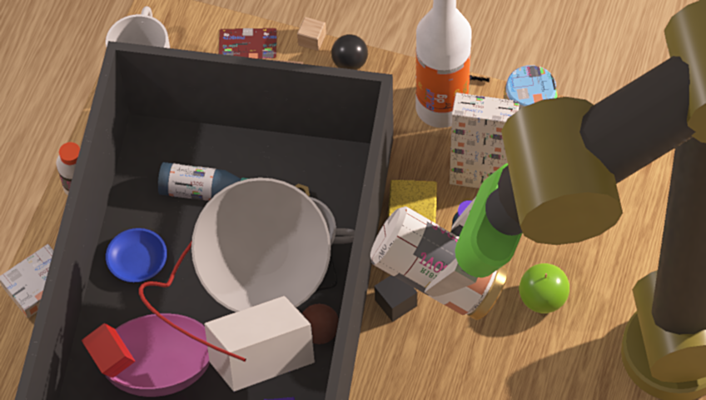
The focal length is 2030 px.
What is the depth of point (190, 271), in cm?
283.5
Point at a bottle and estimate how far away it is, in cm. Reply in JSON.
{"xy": [193, 181], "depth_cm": 285.8}
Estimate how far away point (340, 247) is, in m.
2.849
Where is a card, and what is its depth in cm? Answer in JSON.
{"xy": [248, 42], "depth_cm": 302.8}
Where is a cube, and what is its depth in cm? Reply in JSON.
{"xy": [395, 297], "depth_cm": 276.3}
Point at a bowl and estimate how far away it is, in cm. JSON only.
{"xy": [161, 355], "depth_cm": 276.6}
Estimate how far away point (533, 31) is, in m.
3.897
